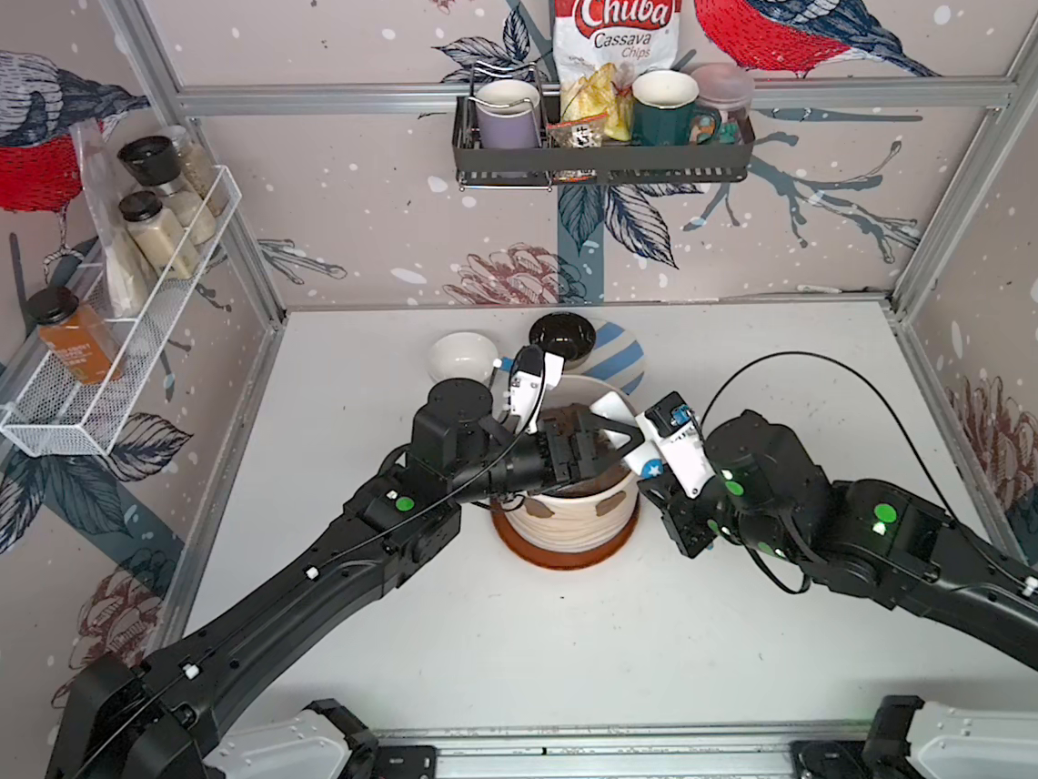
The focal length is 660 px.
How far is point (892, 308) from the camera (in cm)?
126.4
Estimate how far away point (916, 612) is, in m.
0.470
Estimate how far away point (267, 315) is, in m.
1.252
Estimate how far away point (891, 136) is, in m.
1.053
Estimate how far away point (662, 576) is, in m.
0.910
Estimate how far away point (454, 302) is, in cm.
126.9
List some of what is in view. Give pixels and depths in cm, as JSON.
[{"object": "pink lidded glass jar", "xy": [733, 101], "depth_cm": 85.1}, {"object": "green mug", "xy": [662, 114], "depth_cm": 83.3}, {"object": "terracotta pot saucer", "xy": [536, 556], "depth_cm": 90.1}, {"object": "aluminium base rail", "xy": [604, 775], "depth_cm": 76.0}, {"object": "lilac mug", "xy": [508, 112], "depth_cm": 81.7}]
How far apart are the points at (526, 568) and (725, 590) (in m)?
0.272
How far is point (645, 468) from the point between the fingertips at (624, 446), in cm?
3.1
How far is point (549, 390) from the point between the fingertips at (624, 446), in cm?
9.8
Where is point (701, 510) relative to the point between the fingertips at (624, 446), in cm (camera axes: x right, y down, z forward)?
6.1, 4.6, -9.1
